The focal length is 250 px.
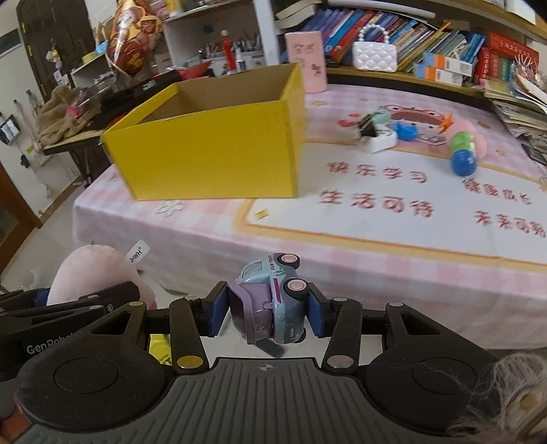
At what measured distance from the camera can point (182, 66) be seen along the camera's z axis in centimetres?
79.2

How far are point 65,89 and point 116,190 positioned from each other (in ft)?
3.227

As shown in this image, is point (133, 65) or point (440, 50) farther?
point (133, 65)

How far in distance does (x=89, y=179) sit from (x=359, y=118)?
134.3cm

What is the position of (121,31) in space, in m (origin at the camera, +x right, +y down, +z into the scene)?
(-0.512, -0.700, 0.595)

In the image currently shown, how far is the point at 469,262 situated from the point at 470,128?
241 mm

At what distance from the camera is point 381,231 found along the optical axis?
237 millimetres

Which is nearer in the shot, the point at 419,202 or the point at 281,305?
the point at 281,305

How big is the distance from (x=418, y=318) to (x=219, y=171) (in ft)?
0.821

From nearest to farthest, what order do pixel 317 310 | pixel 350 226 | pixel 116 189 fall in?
pixel 317 310 < pixel 350 226 < pixel 116 189

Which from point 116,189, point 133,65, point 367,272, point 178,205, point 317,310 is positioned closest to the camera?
point 317,310

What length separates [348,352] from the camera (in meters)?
0.060

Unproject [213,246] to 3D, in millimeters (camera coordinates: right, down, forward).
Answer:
(-57, 20, 276)

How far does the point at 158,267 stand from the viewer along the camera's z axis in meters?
0.379

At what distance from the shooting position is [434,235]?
221 millimetres

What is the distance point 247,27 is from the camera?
0.775m

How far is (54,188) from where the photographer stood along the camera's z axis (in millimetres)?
1839

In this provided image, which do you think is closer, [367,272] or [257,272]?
[257,272]

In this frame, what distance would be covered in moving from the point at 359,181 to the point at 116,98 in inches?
31.07

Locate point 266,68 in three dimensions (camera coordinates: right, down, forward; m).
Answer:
(0.002, -0.271, 0.374)

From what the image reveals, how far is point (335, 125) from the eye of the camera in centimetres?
41.0

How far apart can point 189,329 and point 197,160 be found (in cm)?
23.4

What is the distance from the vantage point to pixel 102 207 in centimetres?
35.2
